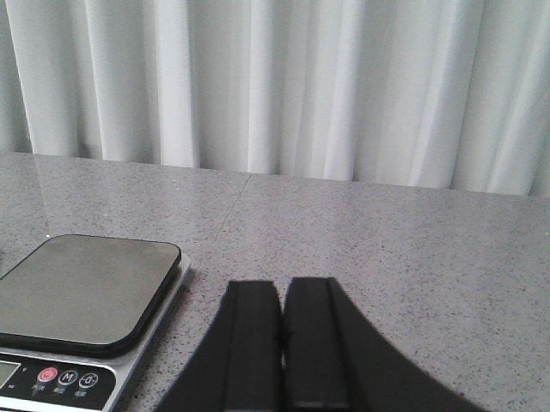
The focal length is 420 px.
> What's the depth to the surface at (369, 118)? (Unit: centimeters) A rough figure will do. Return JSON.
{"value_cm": 69}
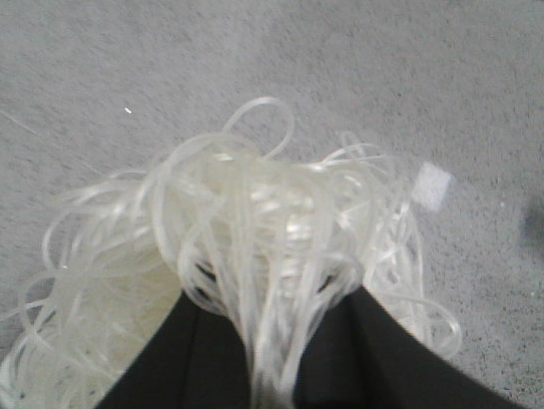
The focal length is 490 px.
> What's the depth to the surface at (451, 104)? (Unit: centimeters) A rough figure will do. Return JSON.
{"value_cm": 48}
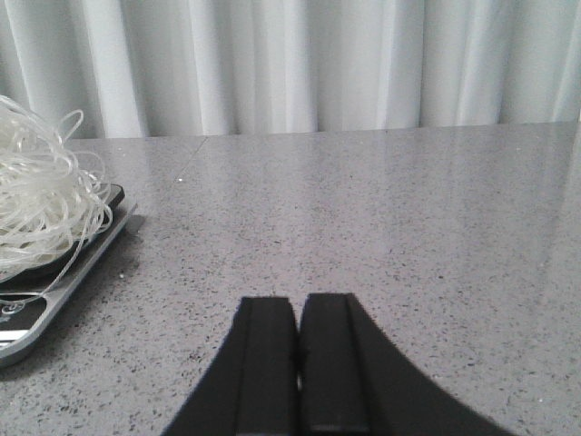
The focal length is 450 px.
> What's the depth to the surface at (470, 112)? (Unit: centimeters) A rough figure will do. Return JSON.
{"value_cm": 69}
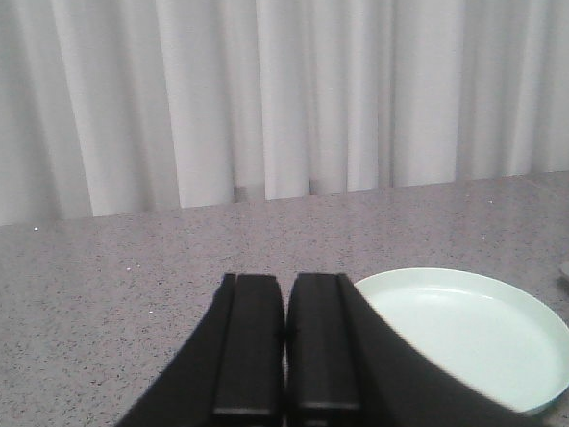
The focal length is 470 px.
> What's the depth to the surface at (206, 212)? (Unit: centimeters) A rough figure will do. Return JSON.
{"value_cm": 71}
